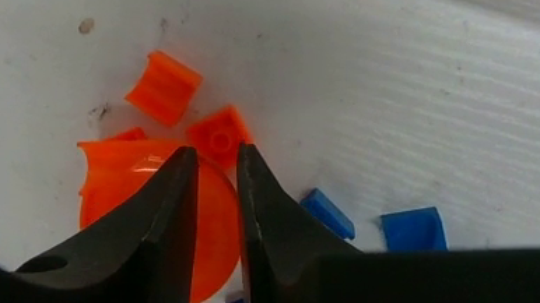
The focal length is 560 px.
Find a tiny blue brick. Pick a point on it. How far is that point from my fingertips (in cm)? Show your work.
Where the fingertips would meet: pixel (217, 158), depth ≈ 14.9 cm
Tiny blue brick: pixel (411, 229), depth ≈ 15.4 cm
Ahead = object depth − fingertip depth = 15.4 − 14.9 = 0.5 cm
Right of the fingertips ≈ 5.4 cm
Down from the fingertips ≈ 2.1 cm
Distance = √(ahead² + right² + down²) = √(0.5² + 5.4² + 2.1²) = 5.8 cm
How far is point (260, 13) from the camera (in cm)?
15.6
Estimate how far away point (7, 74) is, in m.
0.17
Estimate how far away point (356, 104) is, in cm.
15.5
